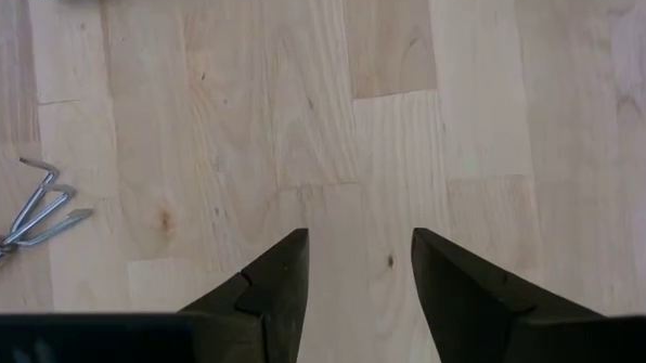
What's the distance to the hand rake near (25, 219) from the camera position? Approximately 20.7 cm
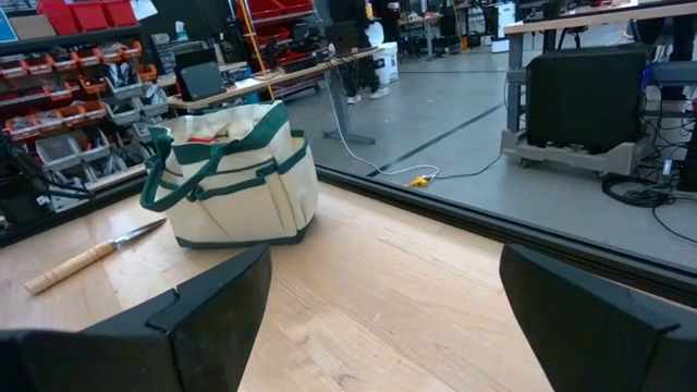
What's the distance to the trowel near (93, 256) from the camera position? Approximately 45.2 cm
